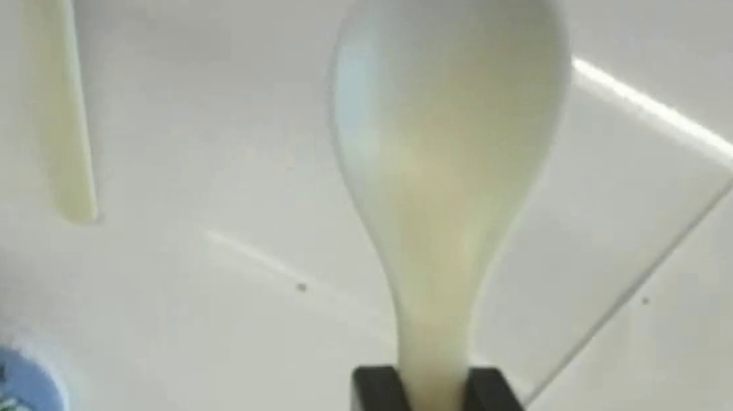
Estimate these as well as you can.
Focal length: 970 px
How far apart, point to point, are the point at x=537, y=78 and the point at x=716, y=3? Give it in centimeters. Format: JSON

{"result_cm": 10.3}

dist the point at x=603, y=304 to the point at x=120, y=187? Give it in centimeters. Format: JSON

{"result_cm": 14.0}

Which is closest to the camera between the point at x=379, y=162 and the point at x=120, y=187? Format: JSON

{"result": "point at x=379, y=162"}

